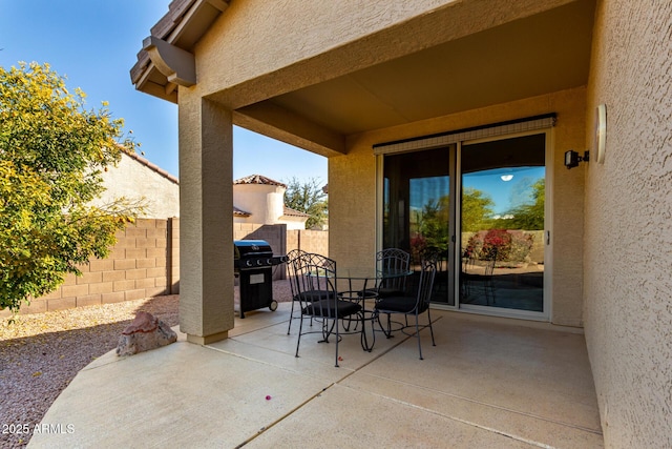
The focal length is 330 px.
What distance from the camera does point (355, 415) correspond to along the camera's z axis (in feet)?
7.05

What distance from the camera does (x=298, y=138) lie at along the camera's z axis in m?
5.05

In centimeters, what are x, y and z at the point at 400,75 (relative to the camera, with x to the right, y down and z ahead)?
(73, -168, 368)

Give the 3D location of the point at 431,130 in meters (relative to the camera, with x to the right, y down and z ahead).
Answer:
(1.48, -1.46, 5.09)

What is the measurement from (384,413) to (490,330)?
7.87 ft

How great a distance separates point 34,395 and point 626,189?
13.6 feet

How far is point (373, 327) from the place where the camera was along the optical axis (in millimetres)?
3859

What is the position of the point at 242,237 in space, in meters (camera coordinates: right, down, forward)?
(-2.46, 0.33, 8.54)

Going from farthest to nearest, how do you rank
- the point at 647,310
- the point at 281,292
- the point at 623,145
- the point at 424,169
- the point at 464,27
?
the point at 281,292, the point at 424,169, the point at 464,27, the point at 623,145, the point at 647,310

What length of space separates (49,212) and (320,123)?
3769 mm

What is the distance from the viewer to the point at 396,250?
4996 mm

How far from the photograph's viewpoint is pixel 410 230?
17.7ft

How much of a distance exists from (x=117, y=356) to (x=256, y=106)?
3250 mm

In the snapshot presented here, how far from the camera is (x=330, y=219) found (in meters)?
6.09

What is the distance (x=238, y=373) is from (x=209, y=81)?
9.61 ft

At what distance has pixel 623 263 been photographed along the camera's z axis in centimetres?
141

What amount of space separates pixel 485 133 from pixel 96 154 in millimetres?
5249

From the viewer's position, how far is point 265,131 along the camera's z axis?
4777 millimetres

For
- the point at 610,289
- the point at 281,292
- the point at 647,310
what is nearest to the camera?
the point at 647,310

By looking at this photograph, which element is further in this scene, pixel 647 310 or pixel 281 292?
pixel 281 292

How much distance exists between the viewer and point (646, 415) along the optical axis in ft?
3.26

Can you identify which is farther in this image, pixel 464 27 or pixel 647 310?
pixel 464 27

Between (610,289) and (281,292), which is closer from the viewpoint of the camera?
(610,289)
